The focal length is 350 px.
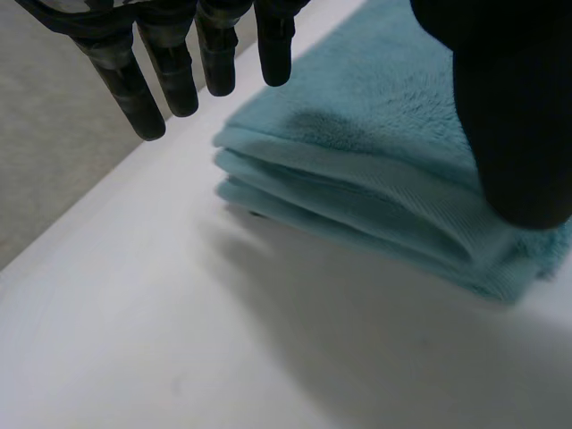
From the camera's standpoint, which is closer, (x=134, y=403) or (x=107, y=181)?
(x=134, y=403)

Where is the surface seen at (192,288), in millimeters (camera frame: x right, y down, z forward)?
(-56, 42, 209)

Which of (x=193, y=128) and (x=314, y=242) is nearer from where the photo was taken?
(x=314, y=242)

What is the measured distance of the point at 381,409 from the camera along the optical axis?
0.366 ft

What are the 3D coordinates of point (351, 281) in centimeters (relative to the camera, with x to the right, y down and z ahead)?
(2.8, 2.8, 15.3)

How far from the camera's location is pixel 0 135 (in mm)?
504

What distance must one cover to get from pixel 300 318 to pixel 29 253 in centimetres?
51.9

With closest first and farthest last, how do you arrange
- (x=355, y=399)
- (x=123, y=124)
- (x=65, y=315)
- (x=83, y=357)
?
(x=355, y=399), (x=83, y=357), (x=65, y=315), (x=123, y=124)

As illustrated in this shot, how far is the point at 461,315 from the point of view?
0.12m

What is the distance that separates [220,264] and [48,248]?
37.8cm

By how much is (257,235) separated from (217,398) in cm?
9.3

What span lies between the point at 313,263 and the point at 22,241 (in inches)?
22.33

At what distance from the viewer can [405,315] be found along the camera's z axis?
0.430ft

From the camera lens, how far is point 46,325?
0.29m

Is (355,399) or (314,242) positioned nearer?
(355,399)

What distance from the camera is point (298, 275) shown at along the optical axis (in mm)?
171

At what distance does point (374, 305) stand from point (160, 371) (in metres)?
0.11

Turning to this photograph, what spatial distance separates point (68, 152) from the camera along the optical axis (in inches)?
21.83

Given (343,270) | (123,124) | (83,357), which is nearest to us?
(343,270)

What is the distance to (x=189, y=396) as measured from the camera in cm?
15.3

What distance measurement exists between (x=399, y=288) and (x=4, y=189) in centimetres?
60.5

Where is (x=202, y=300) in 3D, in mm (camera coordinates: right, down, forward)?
(-47, 47, 196)

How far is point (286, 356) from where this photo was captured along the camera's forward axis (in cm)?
14.2
